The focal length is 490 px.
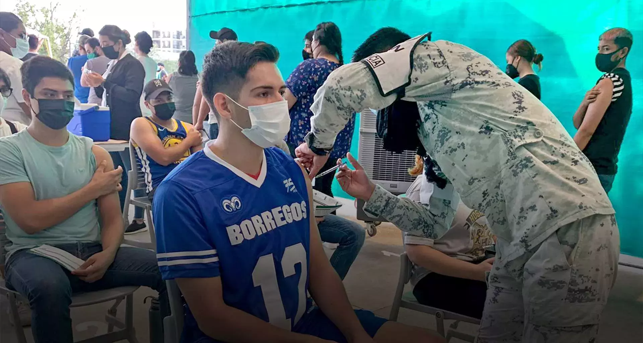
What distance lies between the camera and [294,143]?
9.32 ft

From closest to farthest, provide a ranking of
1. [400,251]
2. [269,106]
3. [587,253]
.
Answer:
1. [587,253]
2. [269,106]
3. [400,251]

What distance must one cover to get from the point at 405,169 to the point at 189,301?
2.15m

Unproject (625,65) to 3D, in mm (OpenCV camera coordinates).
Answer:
(1857, -646, 3023)

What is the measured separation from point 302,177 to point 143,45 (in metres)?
3.64

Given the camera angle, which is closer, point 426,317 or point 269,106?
point 269,106

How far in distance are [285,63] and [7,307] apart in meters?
3.60

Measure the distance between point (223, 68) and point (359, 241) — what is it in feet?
4.27

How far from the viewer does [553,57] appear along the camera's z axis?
3.50 meters

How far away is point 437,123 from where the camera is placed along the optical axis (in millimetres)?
1229

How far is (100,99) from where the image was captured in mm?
4395

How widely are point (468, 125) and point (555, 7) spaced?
9.27 ft

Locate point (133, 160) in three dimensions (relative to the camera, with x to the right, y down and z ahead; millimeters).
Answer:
(-1141, -66, 3004)

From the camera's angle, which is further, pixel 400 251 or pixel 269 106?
pixel 400 251

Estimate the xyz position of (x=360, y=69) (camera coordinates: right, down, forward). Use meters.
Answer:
(0.09, -0.23, 1.12)

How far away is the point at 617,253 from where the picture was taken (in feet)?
3.71

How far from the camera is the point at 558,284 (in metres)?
1.10

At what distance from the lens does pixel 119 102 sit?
393 centimetres

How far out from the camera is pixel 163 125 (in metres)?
2.90

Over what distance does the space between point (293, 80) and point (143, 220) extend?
1919mm

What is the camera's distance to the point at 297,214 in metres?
1.33

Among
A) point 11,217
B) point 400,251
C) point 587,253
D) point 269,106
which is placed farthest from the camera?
point 400,251

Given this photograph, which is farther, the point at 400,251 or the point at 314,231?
the point at 400,251
